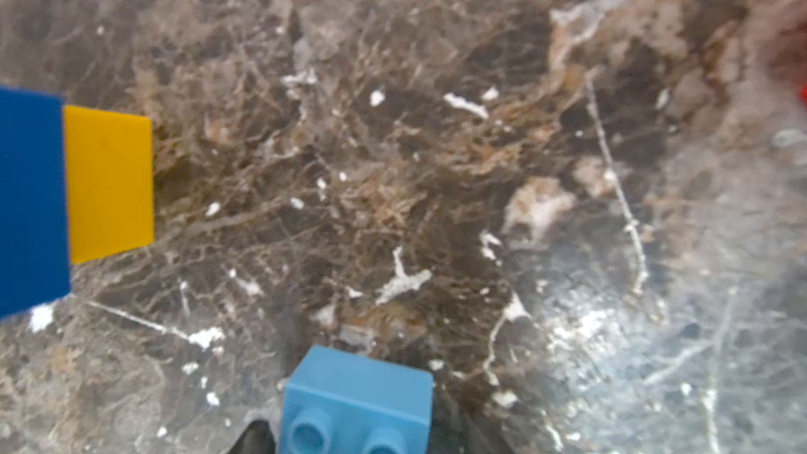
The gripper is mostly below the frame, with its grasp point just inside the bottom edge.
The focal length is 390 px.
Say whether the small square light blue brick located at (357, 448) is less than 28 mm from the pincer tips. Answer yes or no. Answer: Yes.
